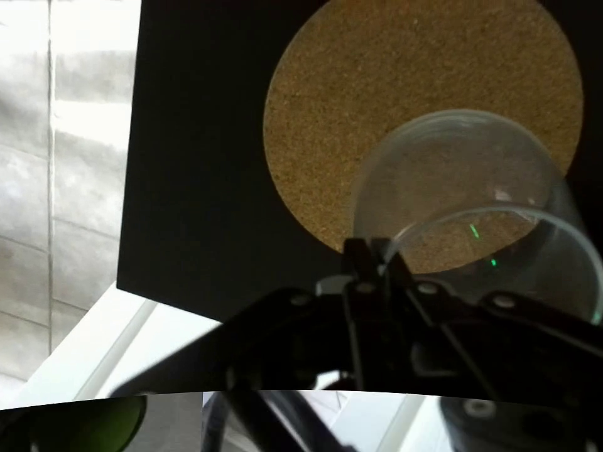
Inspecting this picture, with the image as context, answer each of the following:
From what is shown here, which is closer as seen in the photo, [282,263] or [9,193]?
[282,263]

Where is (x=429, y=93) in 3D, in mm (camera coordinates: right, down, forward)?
(74, -77, 271)

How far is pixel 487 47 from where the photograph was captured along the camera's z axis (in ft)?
0.839

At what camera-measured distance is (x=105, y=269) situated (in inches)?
53.31

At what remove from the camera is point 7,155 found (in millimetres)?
1189

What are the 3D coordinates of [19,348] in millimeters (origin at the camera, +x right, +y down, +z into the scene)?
(-994, 432, 1586)

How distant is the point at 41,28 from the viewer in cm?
101.2

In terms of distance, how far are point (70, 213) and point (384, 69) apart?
47.86 inches

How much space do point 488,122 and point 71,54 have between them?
104.7cm

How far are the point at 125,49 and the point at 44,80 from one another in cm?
23.3

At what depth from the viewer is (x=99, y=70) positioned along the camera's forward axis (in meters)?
1.044

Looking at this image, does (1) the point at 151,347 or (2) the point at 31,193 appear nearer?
(1) the point at 151,347

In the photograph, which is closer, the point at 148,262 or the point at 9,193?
the point at 148,262

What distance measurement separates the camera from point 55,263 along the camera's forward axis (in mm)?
1365

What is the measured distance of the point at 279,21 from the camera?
26.7 cm

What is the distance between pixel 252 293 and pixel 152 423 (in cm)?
28.5

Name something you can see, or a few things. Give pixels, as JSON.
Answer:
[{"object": "cup", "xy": [456, 157]}]

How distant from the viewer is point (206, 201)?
0.330m
